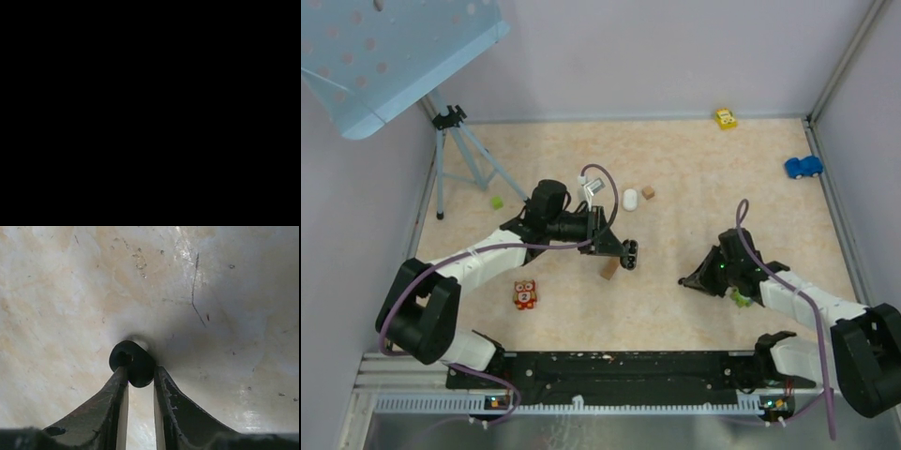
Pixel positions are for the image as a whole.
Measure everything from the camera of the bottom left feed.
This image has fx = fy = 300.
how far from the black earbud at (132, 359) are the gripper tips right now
0.8 cm
